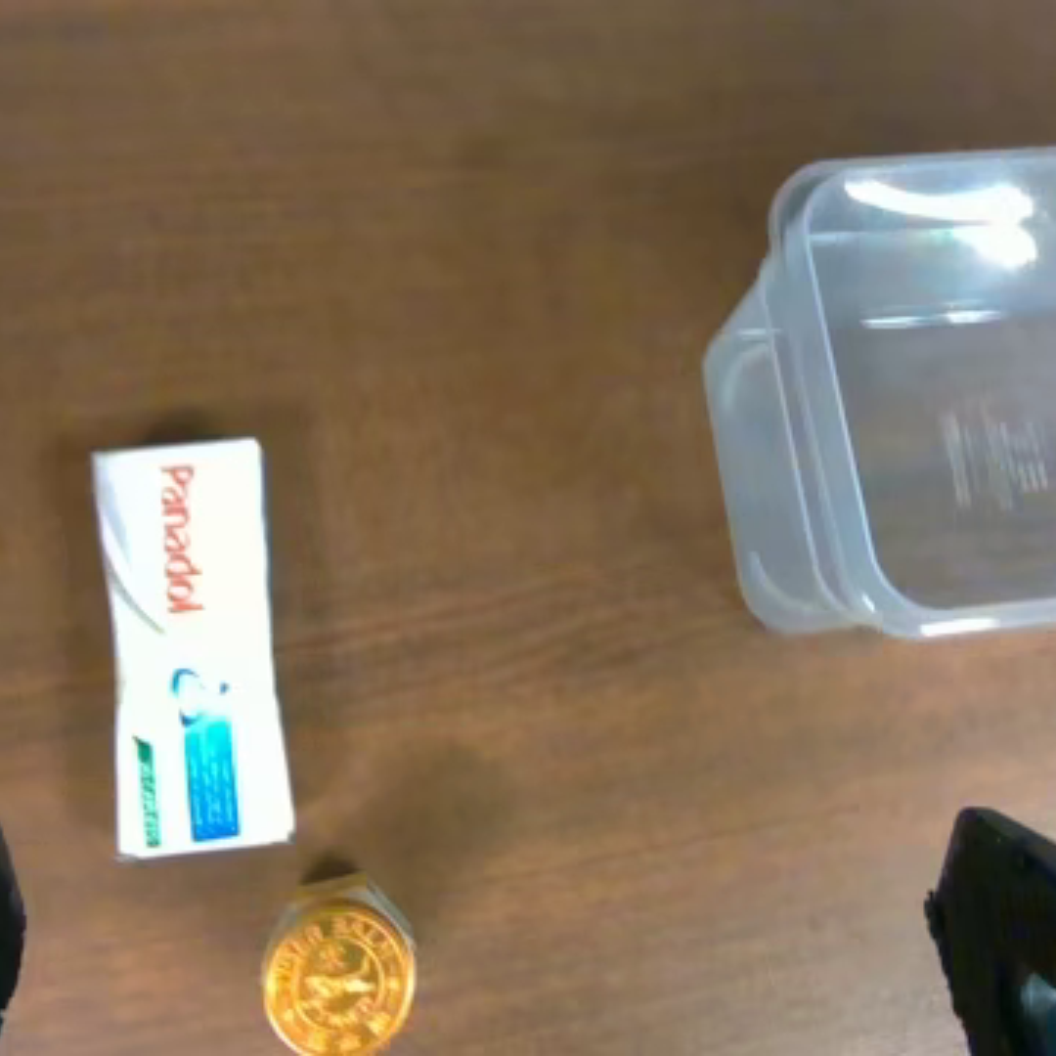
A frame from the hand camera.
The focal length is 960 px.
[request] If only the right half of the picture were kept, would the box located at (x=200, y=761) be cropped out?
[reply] yes
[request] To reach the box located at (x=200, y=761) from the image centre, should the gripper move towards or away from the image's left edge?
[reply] towards
